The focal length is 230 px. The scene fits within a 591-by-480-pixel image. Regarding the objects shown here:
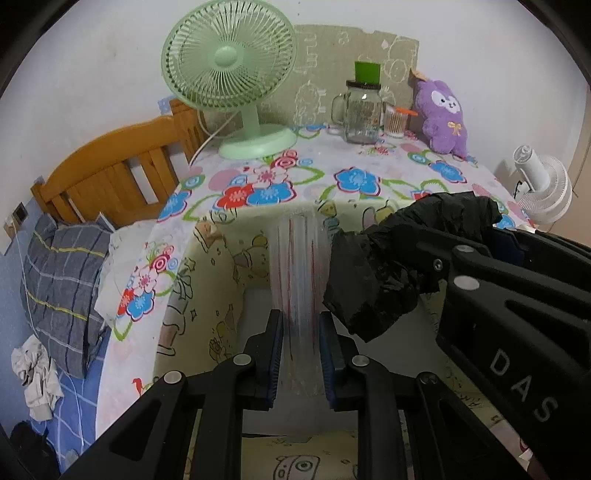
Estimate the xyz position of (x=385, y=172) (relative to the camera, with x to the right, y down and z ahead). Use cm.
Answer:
(15.1, -14.7, 35.3)

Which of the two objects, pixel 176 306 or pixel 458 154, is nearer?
pixel 176 306

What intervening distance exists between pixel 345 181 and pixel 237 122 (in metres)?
0.354

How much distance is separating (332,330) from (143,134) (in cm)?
67.1

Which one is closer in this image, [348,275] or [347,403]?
[347,403]

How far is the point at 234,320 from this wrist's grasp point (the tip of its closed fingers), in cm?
6.7

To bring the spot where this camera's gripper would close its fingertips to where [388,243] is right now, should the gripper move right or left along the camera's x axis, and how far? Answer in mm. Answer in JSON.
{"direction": "right", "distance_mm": 43}

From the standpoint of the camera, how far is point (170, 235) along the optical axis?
28.3 centimetres

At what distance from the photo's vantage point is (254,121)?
1.327 feet

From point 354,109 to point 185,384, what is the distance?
0.483 meters

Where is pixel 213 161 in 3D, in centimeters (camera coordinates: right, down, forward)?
(-17.4, -20.0, 41.8)

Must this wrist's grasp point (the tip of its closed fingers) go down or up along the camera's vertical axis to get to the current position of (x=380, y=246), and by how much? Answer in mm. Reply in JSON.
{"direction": "up", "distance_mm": 40}

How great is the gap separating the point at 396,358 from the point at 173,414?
0.168 m

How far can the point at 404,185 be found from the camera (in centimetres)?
32.6

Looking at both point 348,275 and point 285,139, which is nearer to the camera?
point 348,275

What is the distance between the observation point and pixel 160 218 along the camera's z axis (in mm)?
311

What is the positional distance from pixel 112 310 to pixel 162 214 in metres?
0.215

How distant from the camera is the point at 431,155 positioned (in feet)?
1.339

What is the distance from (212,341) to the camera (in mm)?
131

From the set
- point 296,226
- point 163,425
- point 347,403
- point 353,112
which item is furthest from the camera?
point 353,112

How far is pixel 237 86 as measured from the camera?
266 millimetres

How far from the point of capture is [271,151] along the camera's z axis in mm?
408

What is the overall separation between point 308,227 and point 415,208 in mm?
66

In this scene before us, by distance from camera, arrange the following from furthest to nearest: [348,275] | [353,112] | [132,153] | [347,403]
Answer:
[132,153] → [353,112] → [348,275] → [347,403]

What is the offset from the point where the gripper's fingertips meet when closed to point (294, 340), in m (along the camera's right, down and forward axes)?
(-0.002, 0.015, 0.000)

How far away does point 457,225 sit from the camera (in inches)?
3.35

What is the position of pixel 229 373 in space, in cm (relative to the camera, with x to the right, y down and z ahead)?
(-2.3, 4.0, 6.9)
